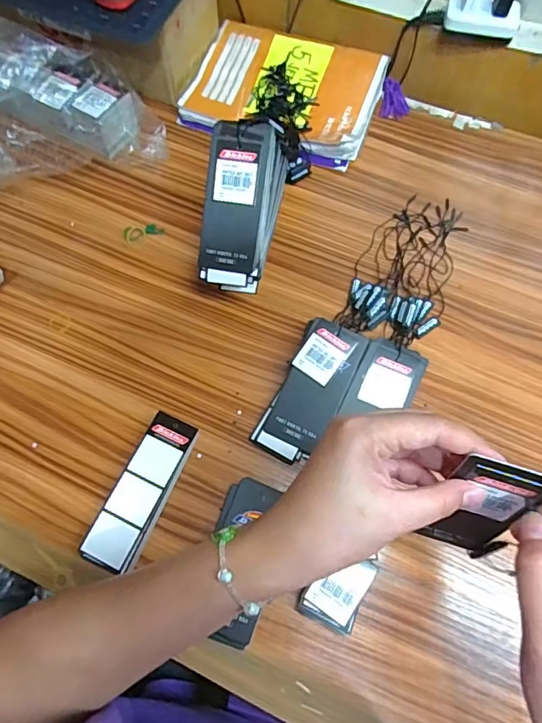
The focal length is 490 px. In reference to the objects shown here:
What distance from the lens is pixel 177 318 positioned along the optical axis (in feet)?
1.542

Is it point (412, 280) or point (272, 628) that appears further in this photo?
point (412, 280)

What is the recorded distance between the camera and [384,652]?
362mm

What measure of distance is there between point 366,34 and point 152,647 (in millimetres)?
614

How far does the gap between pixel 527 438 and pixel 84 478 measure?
0.376 meters

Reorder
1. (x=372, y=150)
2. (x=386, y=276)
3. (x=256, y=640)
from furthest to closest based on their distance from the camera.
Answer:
1. (x=372, y=150)
2. (x=386, y=276)
3. (x=256, y=640)

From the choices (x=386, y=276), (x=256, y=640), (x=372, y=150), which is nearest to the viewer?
(x=256, y=640)

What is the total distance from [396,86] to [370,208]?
0.555 feet

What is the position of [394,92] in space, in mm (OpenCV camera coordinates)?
(141, -307, 561)

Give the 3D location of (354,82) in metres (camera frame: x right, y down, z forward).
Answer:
(0.094, -0.313, 0.551)

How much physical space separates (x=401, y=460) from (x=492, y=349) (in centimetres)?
21.7

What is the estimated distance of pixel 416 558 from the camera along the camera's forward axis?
388 millimetres

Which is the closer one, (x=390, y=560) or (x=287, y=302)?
(x=390, y=560)

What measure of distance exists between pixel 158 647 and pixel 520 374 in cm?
36.4

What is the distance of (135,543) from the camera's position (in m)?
0.370

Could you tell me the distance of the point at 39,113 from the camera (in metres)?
0.512

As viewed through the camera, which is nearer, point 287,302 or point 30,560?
point 30,560

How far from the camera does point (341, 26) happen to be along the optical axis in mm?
553

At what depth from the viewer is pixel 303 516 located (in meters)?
0.244

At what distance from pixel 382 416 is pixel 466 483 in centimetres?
5.9

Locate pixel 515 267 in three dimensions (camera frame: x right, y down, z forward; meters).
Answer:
(0.241, -0.093, 0.483)

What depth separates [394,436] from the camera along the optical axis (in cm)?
24.2

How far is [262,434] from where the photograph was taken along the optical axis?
41.5 centimetres
